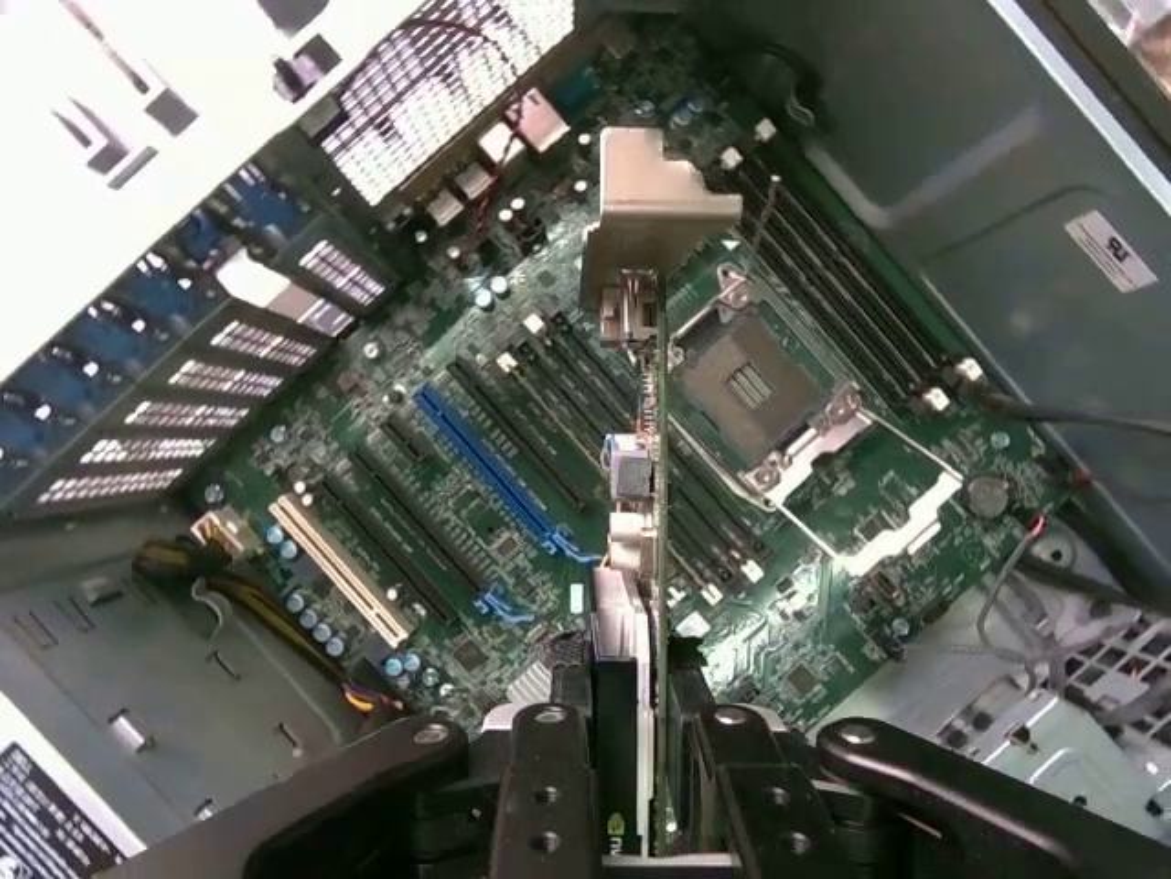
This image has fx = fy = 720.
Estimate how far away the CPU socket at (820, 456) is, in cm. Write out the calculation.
Actual size ≈ 13.9 cm
Opposite edges: (685, 325), (916, 550)
Size in the image = √((916 − 685)² + (550 − 325)²) = 322 px
Depth = focal length × actual size ÷ size in the image = 720 × 13.9 ÷ 322 = 31.1 cm
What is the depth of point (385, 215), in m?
0.306
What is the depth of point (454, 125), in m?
0.288
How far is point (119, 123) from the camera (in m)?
0.343
